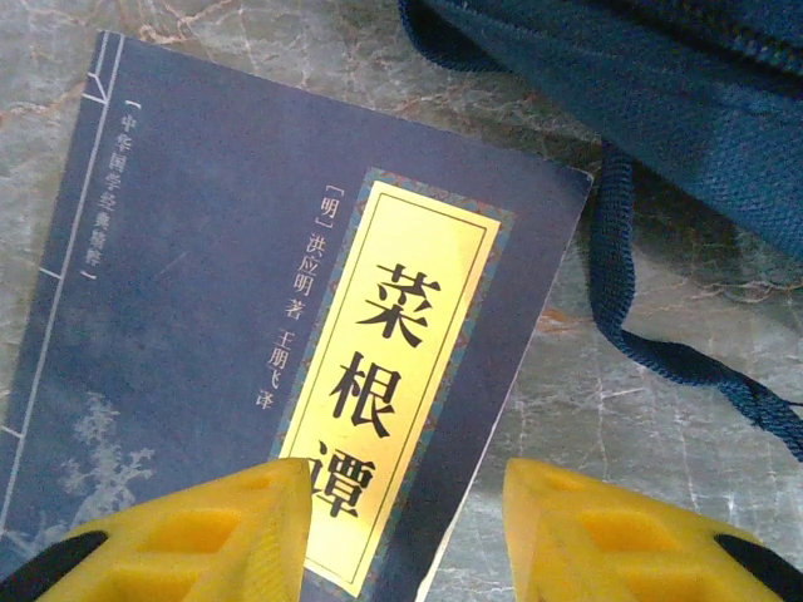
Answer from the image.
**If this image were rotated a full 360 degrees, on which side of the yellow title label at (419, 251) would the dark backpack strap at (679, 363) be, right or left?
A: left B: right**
B

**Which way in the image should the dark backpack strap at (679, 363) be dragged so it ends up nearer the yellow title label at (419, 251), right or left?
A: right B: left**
B

